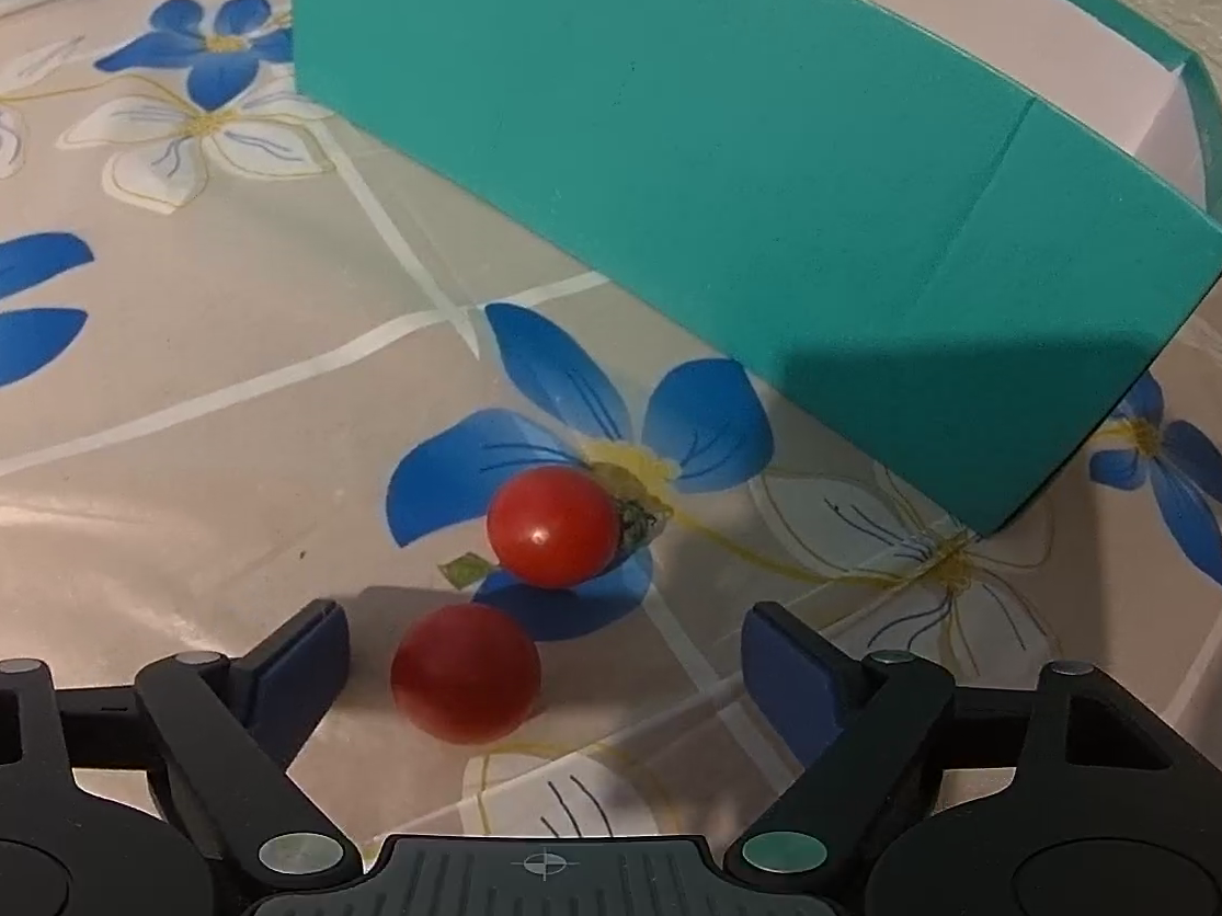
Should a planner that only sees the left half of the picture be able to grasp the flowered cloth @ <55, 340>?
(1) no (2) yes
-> 2
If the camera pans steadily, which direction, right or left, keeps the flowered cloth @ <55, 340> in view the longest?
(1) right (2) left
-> 2
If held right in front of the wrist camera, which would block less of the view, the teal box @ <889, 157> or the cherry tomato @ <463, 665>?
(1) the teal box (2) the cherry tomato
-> 2
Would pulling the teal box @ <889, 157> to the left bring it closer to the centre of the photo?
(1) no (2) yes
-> 2
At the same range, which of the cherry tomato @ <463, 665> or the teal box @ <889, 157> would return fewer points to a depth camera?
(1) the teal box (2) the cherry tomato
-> 2
